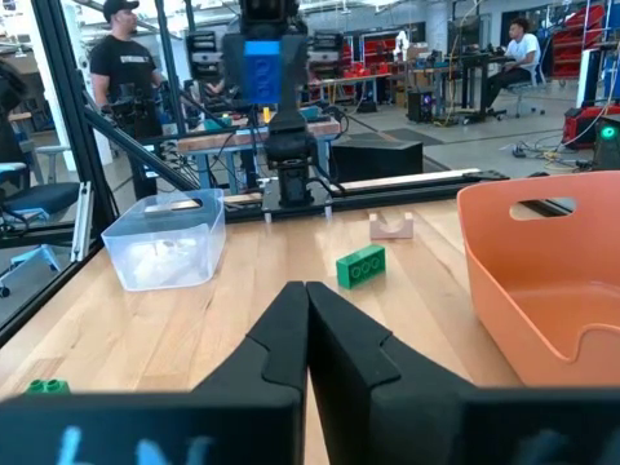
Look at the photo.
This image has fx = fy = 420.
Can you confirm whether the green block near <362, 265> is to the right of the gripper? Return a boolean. true
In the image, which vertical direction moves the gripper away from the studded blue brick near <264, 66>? down
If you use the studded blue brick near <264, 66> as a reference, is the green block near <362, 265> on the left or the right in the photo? right
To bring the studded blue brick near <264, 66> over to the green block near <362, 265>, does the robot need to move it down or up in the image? down
